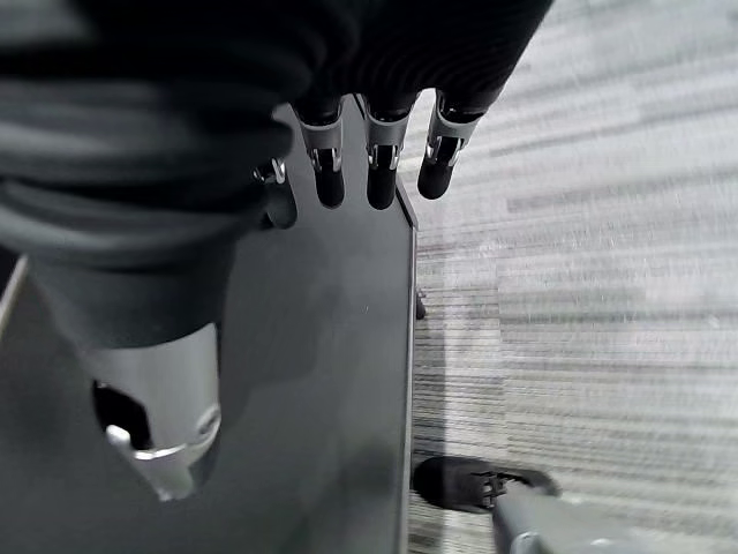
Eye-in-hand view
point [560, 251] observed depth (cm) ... 59.4
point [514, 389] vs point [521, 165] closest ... point [514, 389]
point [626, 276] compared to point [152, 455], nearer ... point [152, 455]
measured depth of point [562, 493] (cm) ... 49.4
